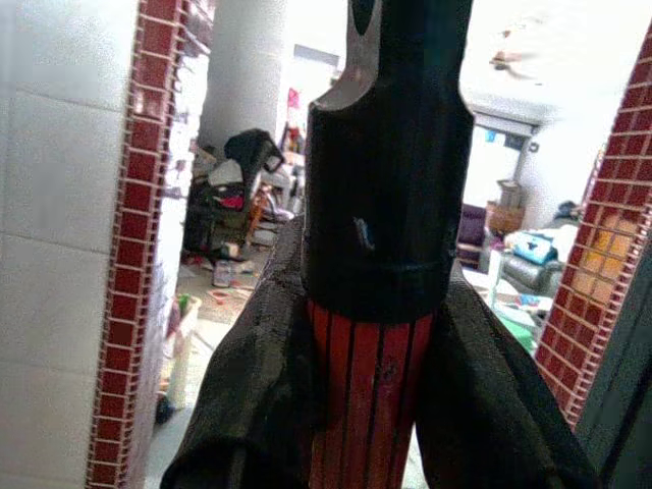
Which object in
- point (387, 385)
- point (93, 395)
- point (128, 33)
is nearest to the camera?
point (387, 385)

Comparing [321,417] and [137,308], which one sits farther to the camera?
[137,308]

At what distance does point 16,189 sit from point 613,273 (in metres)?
1.090

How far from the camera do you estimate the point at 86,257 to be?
71.0 centimetres

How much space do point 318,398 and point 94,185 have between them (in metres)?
0.736

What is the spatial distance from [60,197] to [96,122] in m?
0.141

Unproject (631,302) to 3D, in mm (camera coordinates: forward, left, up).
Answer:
(782, -572, -112)

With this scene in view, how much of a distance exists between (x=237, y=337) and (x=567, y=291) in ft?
3.344

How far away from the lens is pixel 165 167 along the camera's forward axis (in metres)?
0.680

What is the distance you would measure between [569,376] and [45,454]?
1059 mm

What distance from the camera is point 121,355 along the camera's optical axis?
2.419 ft

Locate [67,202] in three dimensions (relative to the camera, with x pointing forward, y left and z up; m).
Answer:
(0.691, 0.438, 0.068)

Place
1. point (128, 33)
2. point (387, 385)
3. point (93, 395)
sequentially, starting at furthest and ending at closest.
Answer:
point (93, 395) > point (128, 33) > point (387, 385)

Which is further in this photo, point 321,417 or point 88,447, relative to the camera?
point 88,447

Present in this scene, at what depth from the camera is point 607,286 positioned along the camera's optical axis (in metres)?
0.807

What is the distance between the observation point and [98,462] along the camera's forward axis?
2.570 feet

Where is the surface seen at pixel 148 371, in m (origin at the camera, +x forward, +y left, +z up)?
(0.815, 0.357, -0.254)

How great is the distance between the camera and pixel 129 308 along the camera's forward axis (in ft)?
2.362

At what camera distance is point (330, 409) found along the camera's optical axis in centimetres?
7.1

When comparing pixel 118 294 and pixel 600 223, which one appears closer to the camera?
pixel 118 294

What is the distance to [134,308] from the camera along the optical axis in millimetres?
720

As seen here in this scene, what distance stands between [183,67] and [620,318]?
908 mm

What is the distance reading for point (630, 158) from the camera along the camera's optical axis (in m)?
0.831
